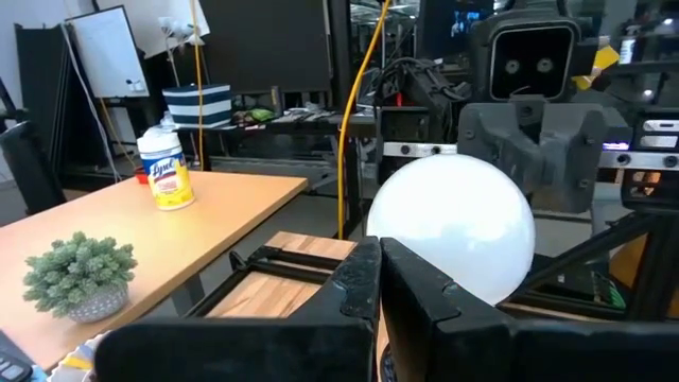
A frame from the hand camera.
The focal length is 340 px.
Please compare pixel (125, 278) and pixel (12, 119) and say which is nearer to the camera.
pixel (125, 278)
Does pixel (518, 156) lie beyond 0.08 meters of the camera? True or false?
true
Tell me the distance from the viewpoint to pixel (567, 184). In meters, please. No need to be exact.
0.2
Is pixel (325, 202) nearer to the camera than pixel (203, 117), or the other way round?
pixel (203, 117)
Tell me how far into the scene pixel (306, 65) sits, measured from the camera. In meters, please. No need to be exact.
3.2
